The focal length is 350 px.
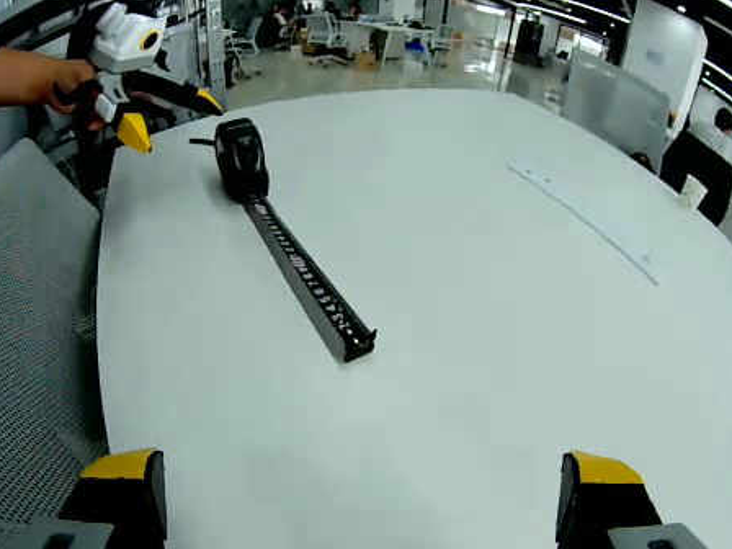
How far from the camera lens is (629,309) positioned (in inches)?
11.23

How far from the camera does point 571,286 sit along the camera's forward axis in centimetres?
30.1

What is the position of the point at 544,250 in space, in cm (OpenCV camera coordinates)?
(19.1, -2.6, 33.5)

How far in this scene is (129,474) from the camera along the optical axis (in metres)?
0.08

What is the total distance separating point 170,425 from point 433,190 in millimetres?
354

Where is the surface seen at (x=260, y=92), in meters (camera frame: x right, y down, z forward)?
(-1.011, -1.770, 2.908)

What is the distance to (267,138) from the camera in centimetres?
47.7

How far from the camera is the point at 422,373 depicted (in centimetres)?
23.0

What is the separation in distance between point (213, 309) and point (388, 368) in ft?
0.47

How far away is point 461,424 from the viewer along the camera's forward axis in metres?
0.20

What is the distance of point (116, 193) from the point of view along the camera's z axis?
0.37 metres

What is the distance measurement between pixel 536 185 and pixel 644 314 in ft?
0.77

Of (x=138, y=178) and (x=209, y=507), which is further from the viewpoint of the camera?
(x=138, y=178)

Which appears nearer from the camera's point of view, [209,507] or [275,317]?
[209,507]

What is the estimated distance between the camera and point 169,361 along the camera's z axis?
0.22m

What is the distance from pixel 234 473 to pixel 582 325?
0.30 metres

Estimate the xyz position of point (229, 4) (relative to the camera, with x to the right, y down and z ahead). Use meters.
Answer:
(-2.032, -4.109, 3.731)

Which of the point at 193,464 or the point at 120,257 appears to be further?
the point at 120,257

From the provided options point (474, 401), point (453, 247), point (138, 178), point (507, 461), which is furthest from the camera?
point (138, 178)

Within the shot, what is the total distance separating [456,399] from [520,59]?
5.87 m

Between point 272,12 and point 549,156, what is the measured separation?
5525 mm

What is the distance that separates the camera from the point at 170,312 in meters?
0.25

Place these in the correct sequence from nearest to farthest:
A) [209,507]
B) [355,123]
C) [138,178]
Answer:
[209,507]
[138,178]
[355,123]
